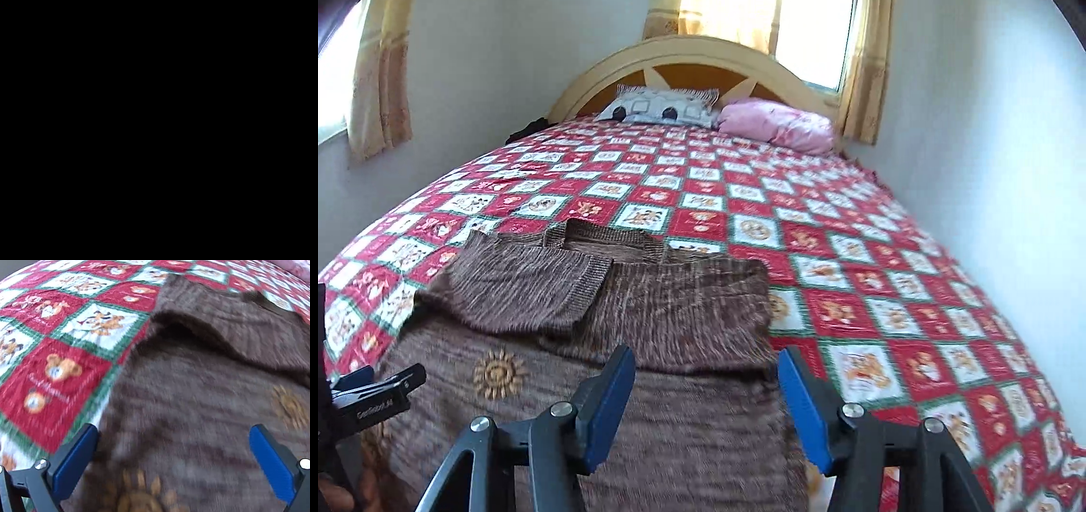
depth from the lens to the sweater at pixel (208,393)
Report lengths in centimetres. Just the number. 14.6
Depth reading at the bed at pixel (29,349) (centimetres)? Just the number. 16.1
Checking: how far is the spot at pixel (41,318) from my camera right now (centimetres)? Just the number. 19.6
